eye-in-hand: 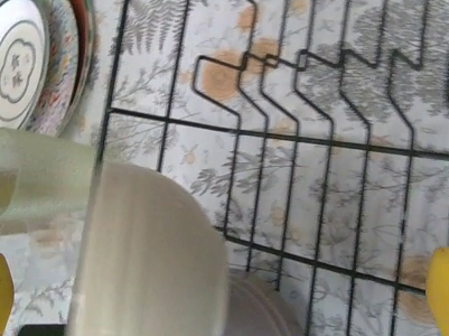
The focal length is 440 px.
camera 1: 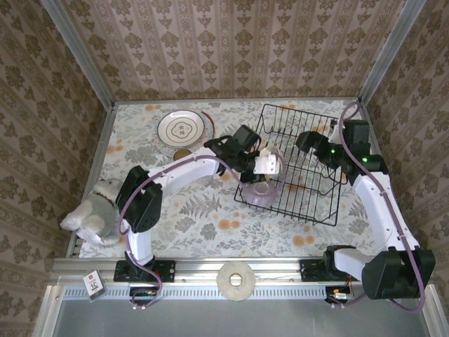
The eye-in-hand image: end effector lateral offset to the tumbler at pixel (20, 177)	left 15 cm
